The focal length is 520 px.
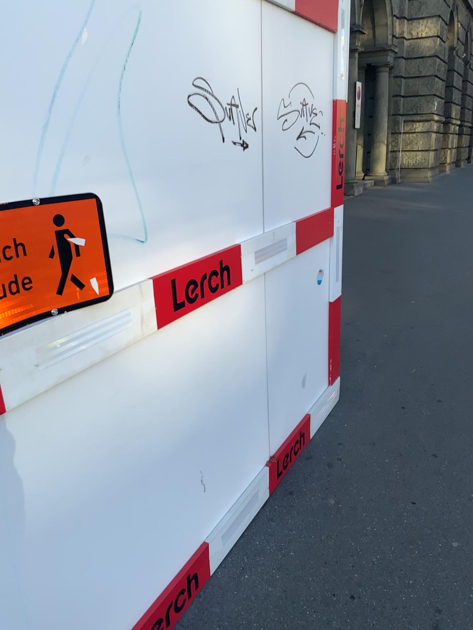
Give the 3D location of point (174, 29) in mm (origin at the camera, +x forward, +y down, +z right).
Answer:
(1390, -738, -160)

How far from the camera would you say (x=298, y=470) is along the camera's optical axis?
7.94 feet

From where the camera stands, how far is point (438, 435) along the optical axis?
2635 millimetres

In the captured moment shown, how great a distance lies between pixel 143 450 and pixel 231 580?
69 cm

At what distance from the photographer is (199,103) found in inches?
60.9

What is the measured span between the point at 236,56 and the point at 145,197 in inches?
26.1

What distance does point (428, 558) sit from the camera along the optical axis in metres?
1.91

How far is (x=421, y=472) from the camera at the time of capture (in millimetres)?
2373

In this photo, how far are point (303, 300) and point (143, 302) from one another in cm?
118

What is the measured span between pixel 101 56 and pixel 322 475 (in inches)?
75.8

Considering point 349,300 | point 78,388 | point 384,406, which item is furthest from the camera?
point 349,300

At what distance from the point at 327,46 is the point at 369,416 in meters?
1.86

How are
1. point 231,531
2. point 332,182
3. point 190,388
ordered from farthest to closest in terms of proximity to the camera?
point 332,182
point 231,531
point 190,388

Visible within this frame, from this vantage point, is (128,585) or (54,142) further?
(128,585)

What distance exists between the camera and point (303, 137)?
2197mm

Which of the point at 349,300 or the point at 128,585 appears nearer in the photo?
the point at 128,585

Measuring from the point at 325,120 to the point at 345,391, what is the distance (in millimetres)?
1563

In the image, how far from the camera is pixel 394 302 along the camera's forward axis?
462 cm

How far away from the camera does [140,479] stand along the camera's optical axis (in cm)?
150

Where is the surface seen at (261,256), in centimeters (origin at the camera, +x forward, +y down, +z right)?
(202, -20, 10)

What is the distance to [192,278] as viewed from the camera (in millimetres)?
1603

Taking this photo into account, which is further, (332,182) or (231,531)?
(332,182)

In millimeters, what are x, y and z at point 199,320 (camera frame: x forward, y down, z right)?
(1689, 38, -116)
